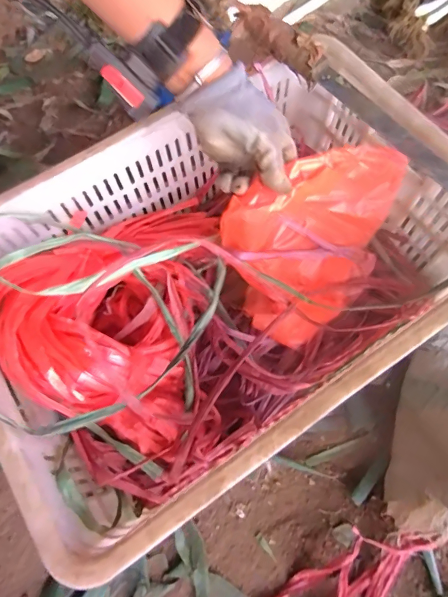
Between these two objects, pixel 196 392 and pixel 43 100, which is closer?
pixel 196 392

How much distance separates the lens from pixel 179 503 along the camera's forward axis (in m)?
0.312

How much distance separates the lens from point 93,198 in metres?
0.465

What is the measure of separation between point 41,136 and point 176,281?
1.943 ft

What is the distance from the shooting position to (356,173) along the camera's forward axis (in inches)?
17.21

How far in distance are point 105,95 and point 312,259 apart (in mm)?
679

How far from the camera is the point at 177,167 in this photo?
51.0cm

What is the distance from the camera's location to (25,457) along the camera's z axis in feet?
1.085

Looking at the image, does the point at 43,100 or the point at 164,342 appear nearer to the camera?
the point at 164,342

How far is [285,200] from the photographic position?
15.73 inches

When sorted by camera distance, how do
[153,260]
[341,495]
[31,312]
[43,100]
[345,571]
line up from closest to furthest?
1. [31,312]
2. [153,260]
3. [345,571]
4. [341,495]
5. [43,100]

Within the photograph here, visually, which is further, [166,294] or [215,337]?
[215,337]

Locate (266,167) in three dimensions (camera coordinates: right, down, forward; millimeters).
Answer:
(41, -126, 382)

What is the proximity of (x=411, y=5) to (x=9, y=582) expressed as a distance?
1258 mm

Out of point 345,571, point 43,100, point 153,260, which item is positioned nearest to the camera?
point 153,260

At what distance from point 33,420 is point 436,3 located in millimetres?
1040

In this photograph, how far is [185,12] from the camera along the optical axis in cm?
30.0

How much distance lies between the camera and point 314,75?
0.437 m

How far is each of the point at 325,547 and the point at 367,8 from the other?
3.714ft

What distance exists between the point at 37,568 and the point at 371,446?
0.500 meters

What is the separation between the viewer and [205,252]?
0.483m

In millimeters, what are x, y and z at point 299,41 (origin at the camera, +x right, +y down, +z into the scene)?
(84, -287, 436)

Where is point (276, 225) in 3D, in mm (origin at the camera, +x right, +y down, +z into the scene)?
(59, -82, 441)
